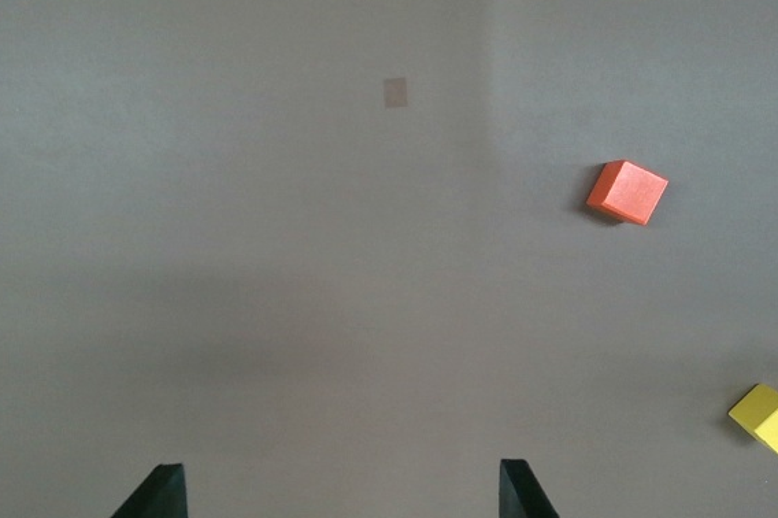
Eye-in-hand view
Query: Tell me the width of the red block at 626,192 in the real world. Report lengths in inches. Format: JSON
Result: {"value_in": 2.4}
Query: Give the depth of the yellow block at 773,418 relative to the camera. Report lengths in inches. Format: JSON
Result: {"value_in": 21.6}
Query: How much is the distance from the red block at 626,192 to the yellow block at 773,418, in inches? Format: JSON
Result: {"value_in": 11.3}
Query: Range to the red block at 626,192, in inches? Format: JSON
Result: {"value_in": 20.4}
